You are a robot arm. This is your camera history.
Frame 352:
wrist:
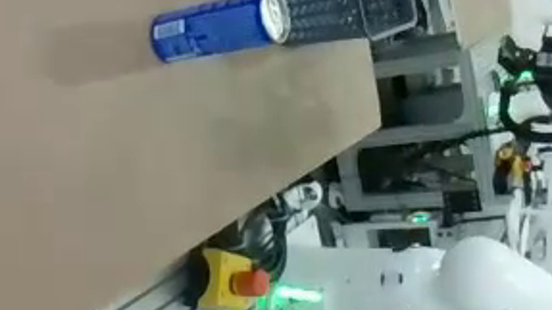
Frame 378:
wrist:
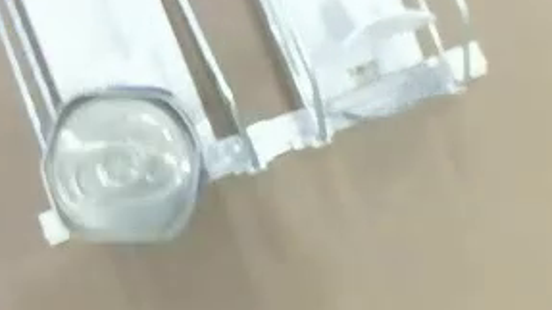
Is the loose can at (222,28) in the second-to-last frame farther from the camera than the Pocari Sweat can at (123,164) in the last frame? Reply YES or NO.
YES
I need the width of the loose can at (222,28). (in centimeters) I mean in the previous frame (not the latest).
5 centimeters
